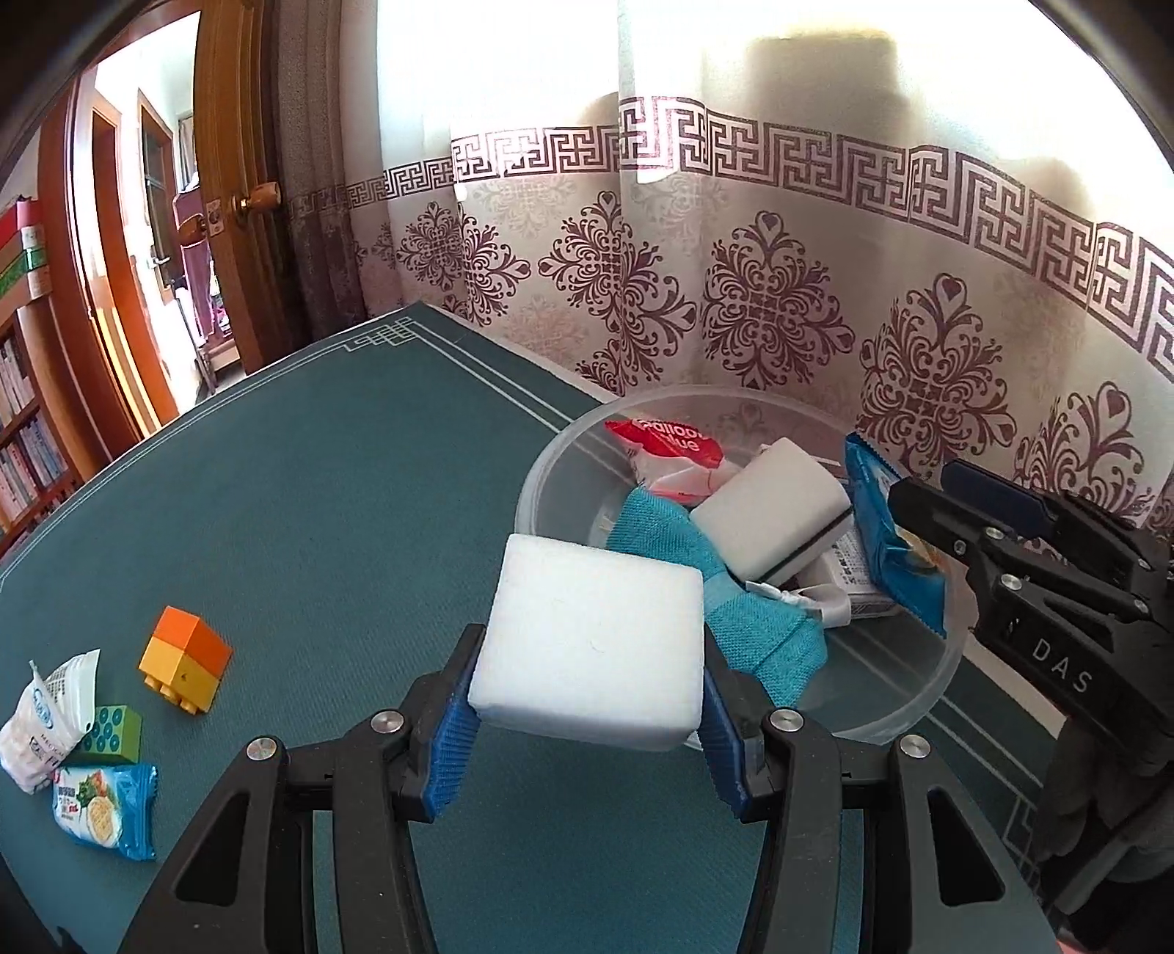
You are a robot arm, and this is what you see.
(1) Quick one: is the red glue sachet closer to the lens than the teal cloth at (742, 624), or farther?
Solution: Farther.
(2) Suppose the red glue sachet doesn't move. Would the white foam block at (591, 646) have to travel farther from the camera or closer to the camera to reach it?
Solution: Farther.
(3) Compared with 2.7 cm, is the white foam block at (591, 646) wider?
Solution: Yep.
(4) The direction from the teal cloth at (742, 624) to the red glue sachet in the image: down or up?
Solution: Up.
